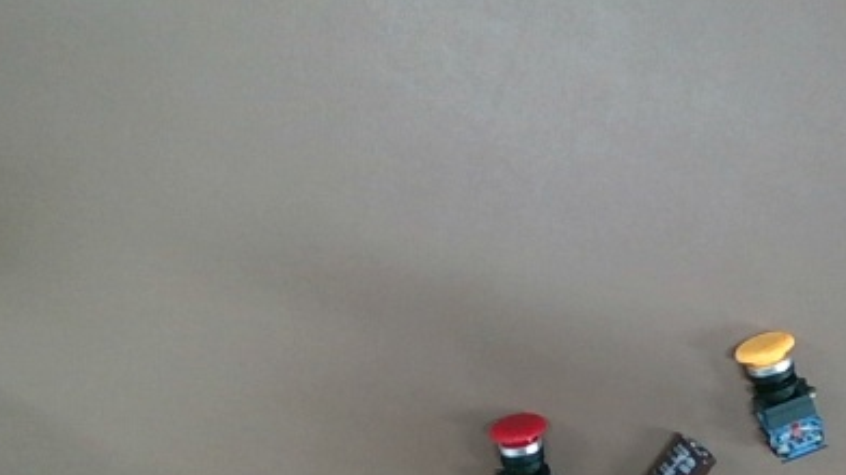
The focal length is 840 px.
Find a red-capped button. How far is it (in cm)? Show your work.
Pixel: (514, 432)
Endpoints: (490, 435), (548, 425)
Span in pixels = √((548 − 490)² + (435 − 425)²) = 59 px
Physical span ≈ 3.8 cm
Distance from the camera = focal length × physical span ÷ span in pixels = 840 × 3.8 ÷ 59 = 54.1 cm
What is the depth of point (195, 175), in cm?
54.9
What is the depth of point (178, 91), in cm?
54.0
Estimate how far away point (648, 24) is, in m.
0.529
